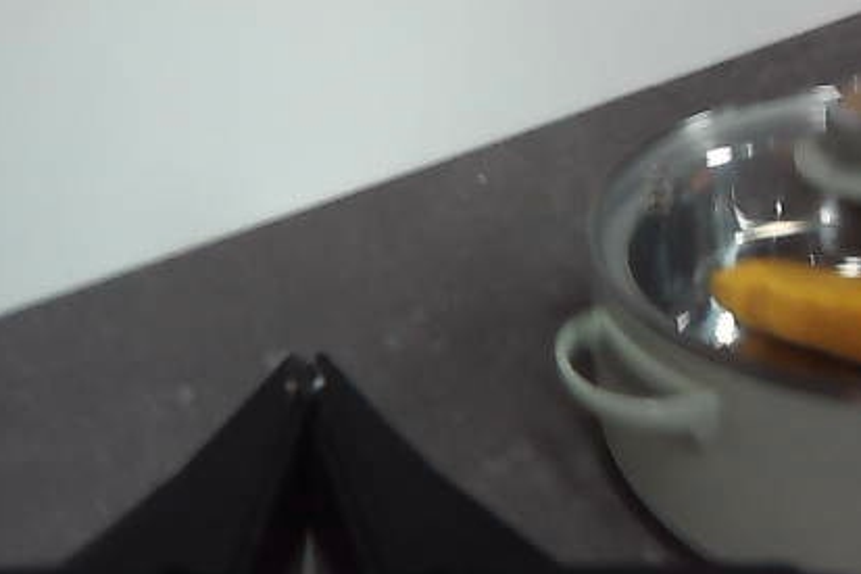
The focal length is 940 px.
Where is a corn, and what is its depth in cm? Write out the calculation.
Pixel: (851, 312)
Edges: (829, 356), (843, 276)
Size in pixels = sqrt((843 - 829)^2 + (356 - 276)^2) = 81 px
True size ≈ 3.9 cm
Depth = focal length * true size / size in pixels = 940 * 3.9 / 81 = 45.3 cm
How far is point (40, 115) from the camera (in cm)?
75.4
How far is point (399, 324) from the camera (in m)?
0.656
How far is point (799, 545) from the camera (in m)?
0.372
